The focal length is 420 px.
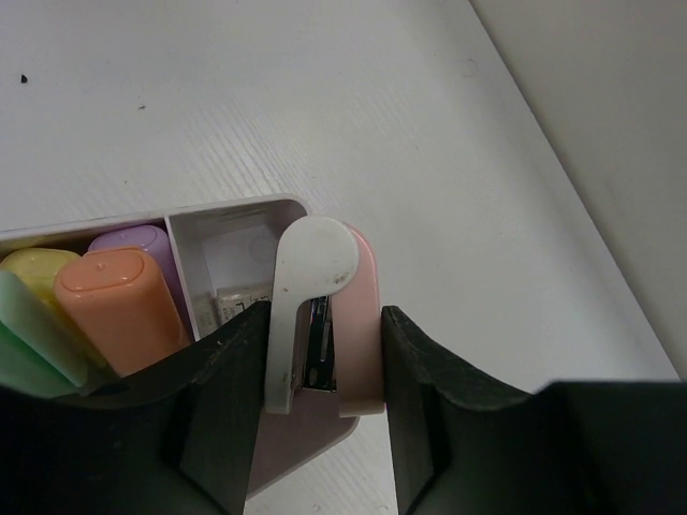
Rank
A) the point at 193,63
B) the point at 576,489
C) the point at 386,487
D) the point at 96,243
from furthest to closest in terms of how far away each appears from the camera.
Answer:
the point at 386,487
the point at 193,63
the point at 96,243
the point at 576,489

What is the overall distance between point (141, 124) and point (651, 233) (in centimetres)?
28.8

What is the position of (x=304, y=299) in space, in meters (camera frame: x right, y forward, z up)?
(-0.011, 0.130, -0.011)

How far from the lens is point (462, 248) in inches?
9.80

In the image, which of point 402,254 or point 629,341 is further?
point 629,341

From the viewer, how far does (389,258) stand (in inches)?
9.39

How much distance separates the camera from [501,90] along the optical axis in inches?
10.05

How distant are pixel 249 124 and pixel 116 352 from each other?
0.15 m

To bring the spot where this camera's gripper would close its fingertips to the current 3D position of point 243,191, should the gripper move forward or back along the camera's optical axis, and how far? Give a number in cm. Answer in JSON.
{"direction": "forward", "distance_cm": 7.1}

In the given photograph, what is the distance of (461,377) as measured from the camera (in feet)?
0.27

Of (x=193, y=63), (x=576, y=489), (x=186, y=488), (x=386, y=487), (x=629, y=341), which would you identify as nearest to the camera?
(x=576, y=489)

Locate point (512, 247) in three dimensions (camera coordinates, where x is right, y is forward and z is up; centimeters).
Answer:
(10.6, 25.6, 1.1)

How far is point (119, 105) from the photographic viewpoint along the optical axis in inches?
8.17

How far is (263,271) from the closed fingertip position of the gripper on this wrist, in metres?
0.08

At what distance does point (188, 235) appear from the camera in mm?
155

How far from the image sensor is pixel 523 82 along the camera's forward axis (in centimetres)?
25.5

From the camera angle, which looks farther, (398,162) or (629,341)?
(629,341)

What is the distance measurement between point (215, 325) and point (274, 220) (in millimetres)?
60

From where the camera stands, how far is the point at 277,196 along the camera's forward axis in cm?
15.3

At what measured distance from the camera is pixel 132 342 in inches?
4.45

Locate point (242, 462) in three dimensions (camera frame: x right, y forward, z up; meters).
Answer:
(-0.026, 0.110, -0.052)

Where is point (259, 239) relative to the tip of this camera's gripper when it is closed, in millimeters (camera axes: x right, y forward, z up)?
(-37, 71, 30)

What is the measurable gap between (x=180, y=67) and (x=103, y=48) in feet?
0.12

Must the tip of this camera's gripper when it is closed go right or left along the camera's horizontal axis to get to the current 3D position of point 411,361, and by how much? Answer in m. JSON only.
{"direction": "right", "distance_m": 0.021}

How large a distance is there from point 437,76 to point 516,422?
24.4 centimetres

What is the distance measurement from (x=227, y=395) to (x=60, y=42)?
207 millimetres
